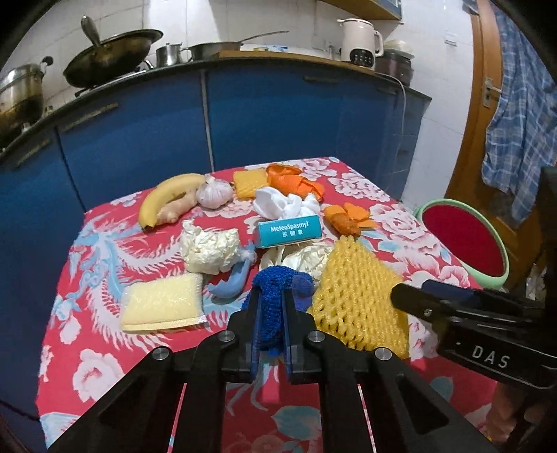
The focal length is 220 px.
The way the garlic bulb must go, vertically in the frame, to land at the yellow sponge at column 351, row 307 is down.
the banana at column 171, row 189 is the destination; in depth from the camera, the teal box at column 271, row 233 goes farther
Which way the yellow sponge moves to reach the garlic bulb, left or right in the image: left.
Taking the teal box at column 271, row 233 as reference, the banana appears on the left side in the photo.
